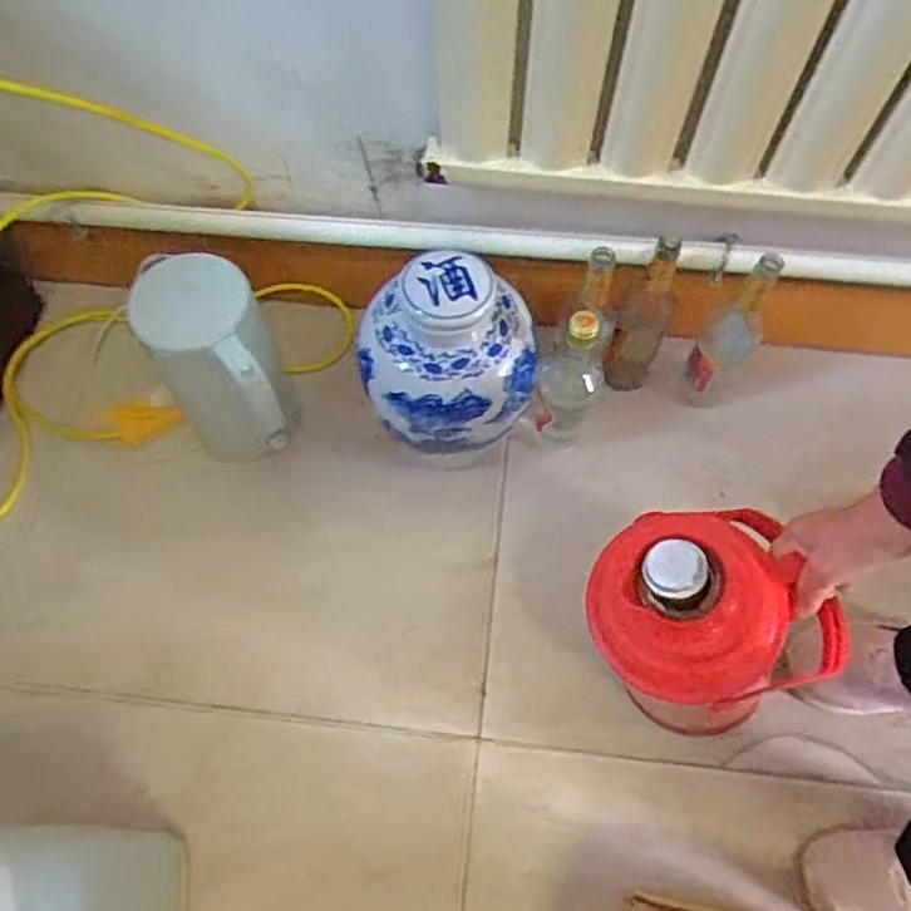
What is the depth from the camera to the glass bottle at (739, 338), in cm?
87.5
